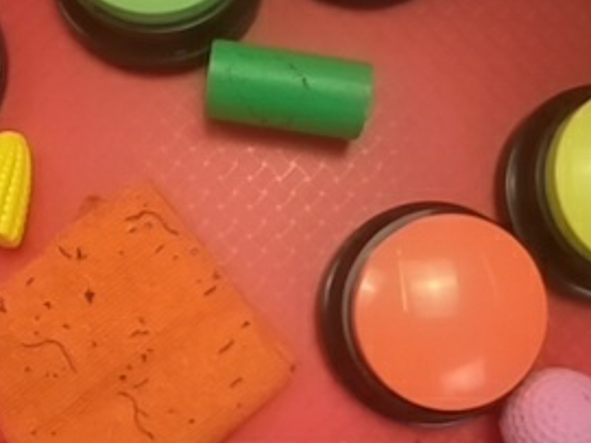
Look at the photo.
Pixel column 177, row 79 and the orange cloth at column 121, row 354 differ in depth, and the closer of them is the orange cloth at column 121, row 354.
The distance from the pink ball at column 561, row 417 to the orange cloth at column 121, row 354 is 7 in.
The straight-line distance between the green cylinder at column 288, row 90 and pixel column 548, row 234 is 4 in.
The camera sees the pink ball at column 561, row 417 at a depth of 11 in.
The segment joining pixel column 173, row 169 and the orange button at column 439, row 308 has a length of 5 in.
